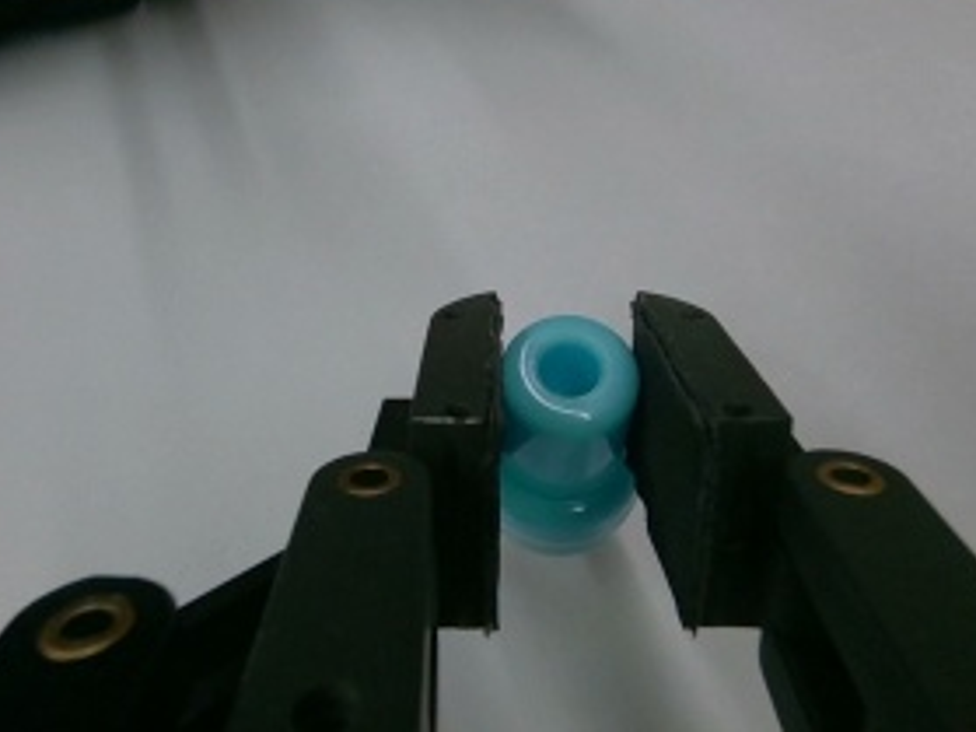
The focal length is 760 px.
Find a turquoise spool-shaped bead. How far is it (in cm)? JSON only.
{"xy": [568, 358], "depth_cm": 9.1}
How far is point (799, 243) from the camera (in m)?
0.172
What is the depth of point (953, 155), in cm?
18.3
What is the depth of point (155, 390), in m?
0.165
